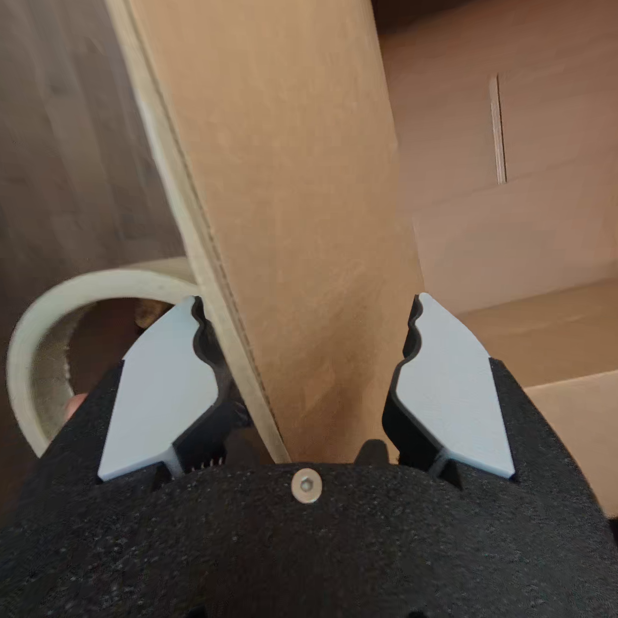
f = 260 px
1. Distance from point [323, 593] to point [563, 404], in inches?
around 13.8 in
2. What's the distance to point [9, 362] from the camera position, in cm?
around 46.1 cm
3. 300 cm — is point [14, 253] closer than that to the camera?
yes
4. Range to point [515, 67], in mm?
around 360 mm
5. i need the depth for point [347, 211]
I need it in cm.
around 14.7 cm
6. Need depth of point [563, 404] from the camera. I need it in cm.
around 26.6 cm
